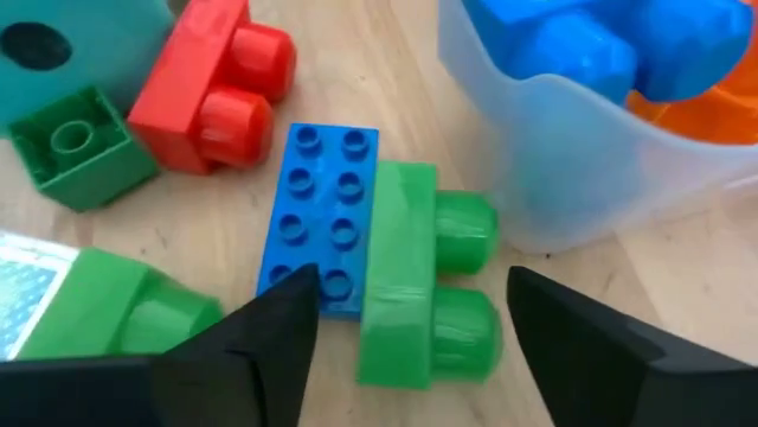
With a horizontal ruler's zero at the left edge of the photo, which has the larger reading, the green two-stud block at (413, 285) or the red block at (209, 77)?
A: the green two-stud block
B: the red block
A
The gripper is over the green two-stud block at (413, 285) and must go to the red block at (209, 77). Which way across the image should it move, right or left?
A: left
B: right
A
